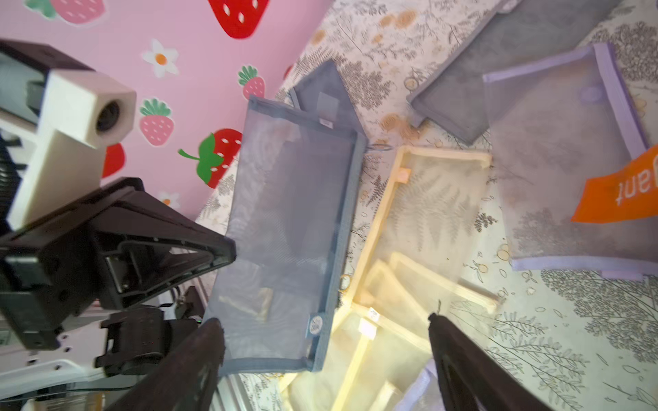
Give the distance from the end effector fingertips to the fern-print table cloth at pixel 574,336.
25.5 cm.
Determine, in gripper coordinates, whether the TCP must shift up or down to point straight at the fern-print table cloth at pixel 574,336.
Down.
